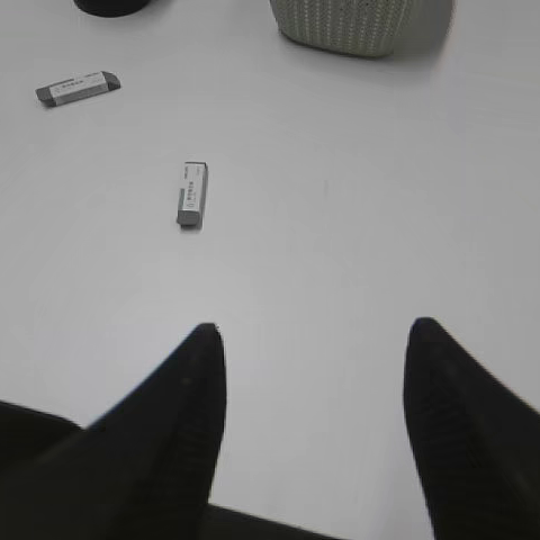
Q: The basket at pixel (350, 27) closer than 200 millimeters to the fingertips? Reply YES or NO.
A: NO.
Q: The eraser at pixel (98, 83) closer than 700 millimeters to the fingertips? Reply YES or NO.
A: YES.
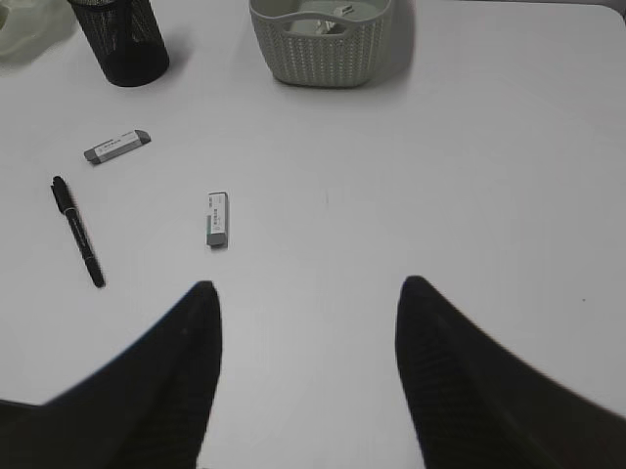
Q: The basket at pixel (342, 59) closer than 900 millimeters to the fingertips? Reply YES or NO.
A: YES.
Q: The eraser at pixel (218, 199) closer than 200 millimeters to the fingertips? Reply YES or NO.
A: NO.
